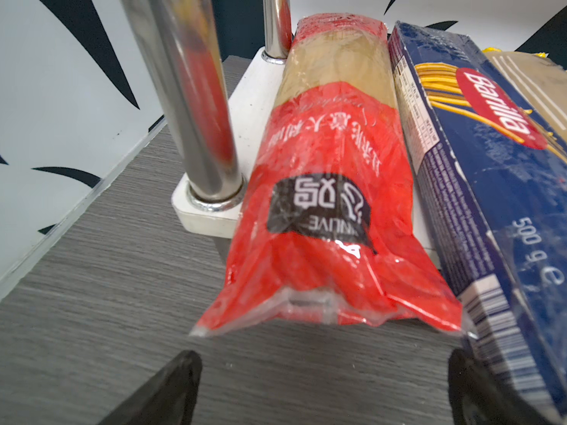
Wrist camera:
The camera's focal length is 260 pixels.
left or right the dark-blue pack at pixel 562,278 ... right
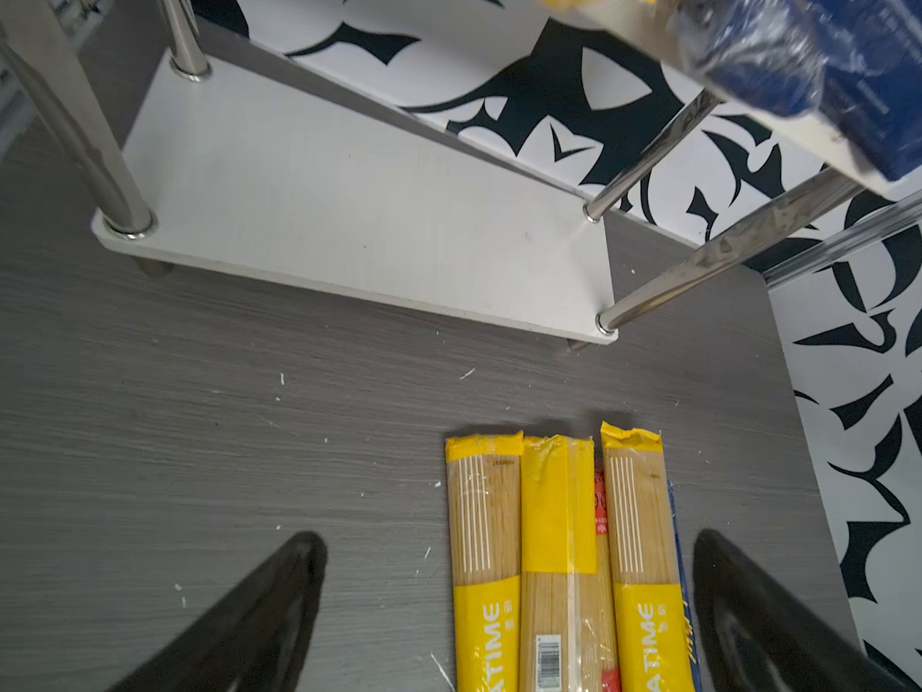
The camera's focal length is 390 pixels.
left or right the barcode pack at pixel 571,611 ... right
